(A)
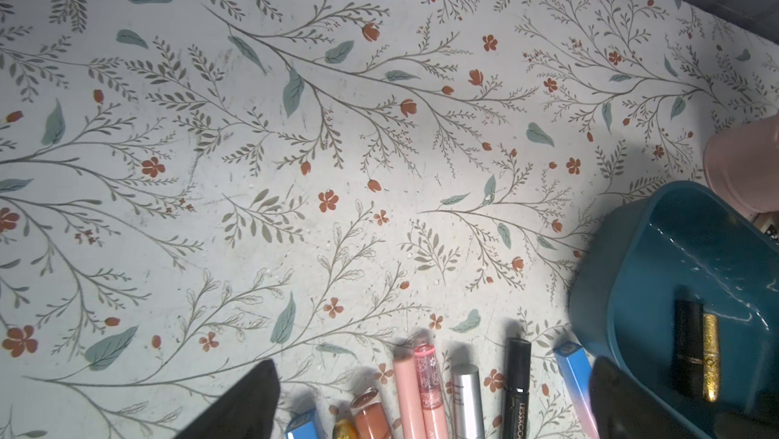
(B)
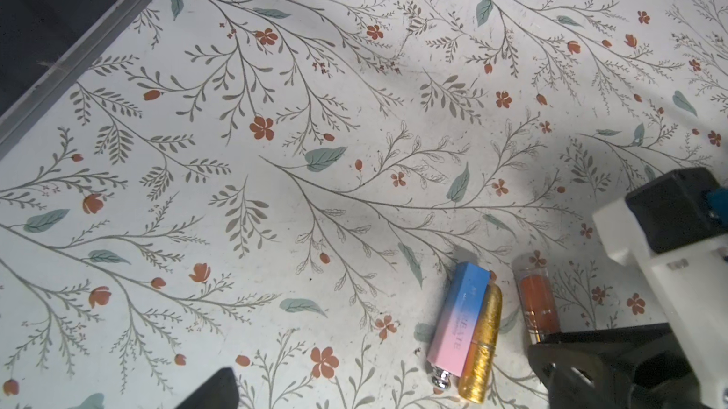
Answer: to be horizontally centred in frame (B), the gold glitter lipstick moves left.
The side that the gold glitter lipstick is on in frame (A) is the right.
